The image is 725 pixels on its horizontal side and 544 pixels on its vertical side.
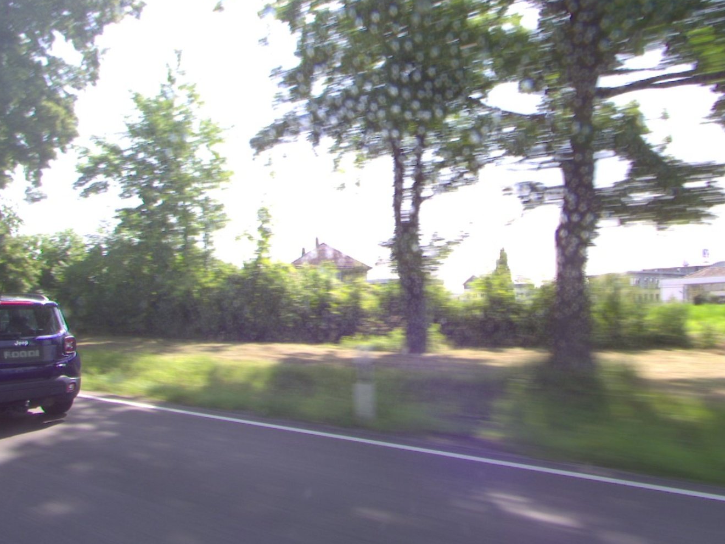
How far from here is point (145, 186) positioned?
21678 millimetres

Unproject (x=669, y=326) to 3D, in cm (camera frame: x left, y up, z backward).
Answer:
(-1071, -183, -1825)

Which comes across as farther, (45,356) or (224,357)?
(224,357)

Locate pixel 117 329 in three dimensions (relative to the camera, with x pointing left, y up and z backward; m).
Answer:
(10.09, -2.29, -22.66)

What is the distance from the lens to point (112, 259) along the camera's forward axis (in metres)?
18.4

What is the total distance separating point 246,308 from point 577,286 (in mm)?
15669

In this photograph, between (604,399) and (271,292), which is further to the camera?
(271,292)

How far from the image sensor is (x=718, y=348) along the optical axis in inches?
694

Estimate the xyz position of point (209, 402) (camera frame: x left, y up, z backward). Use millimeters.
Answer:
(2388, -1962, -8467)

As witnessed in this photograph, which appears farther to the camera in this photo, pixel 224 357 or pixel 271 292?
pixel 271 292

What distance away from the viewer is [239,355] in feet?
44.7

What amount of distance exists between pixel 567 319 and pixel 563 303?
265 millimetres

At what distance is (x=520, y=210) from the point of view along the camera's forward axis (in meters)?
8.98

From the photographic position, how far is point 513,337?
19.4 meters

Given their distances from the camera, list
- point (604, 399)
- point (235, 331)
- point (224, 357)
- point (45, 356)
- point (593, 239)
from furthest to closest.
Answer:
point (235, 331), point (224, 357), point (593, 239), point (604, 399), point (45, 356)

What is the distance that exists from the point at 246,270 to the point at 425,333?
8.71 m

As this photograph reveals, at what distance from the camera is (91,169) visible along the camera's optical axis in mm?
20234

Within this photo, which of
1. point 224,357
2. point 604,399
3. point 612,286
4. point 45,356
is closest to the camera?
point 45,356

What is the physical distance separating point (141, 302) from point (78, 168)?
5.48 meters

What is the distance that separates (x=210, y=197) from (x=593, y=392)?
15470 millimetres

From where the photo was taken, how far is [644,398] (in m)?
7.37

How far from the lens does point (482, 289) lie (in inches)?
813

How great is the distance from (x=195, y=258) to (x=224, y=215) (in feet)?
7.70
